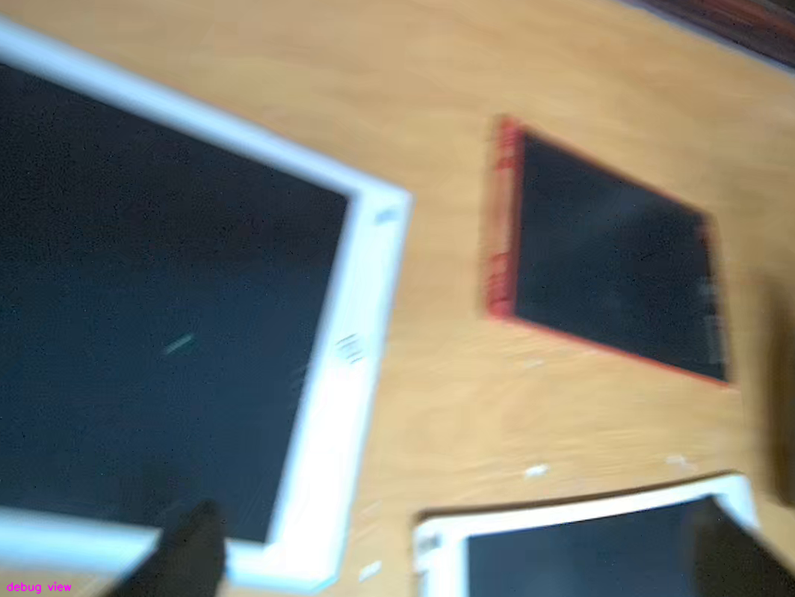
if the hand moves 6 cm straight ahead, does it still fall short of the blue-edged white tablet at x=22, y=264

Yes.

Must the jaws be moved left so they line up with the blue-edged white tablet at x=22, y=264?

Yes.

